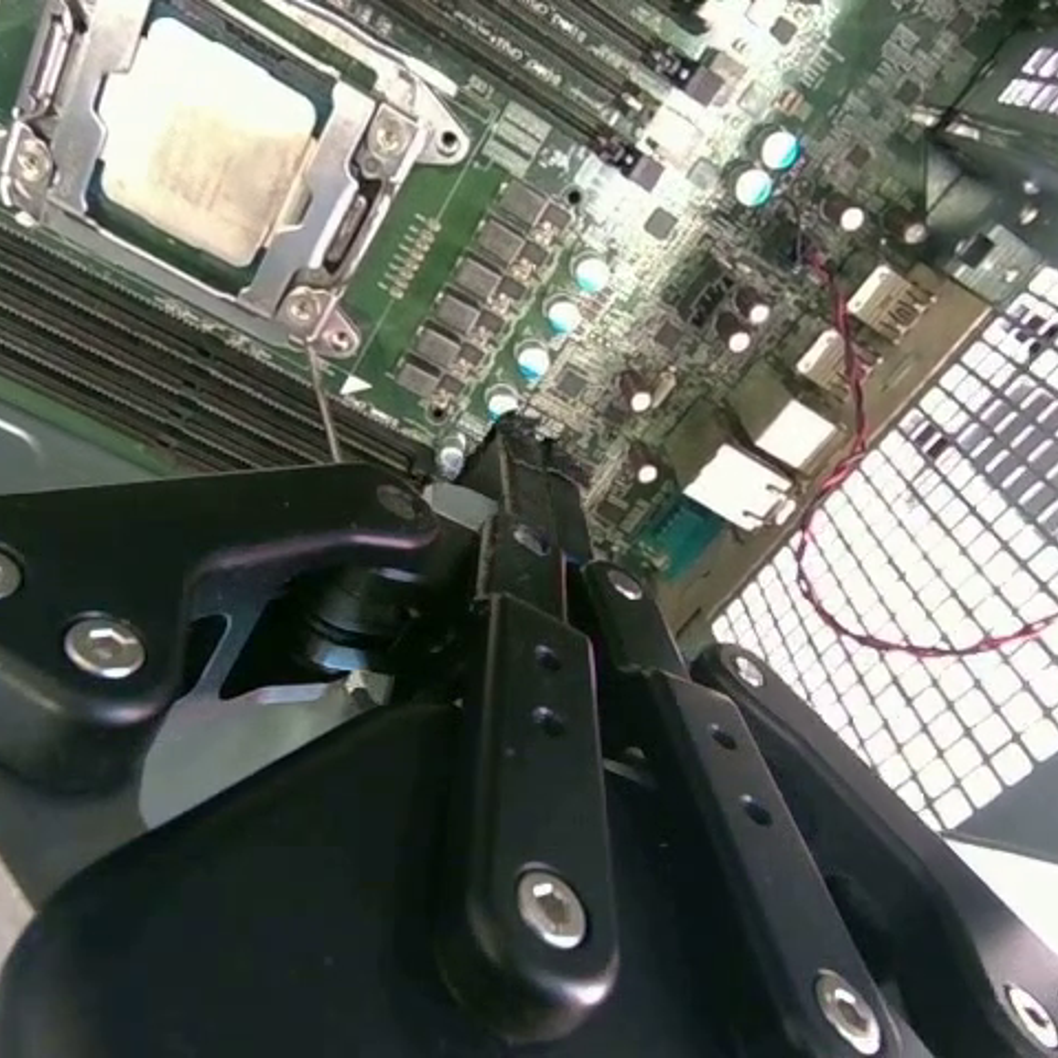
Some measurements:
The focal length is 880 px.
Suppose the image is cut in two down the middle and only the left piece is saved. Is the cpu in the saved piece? yes
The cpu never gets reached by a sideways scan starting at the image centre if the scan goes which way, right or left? right
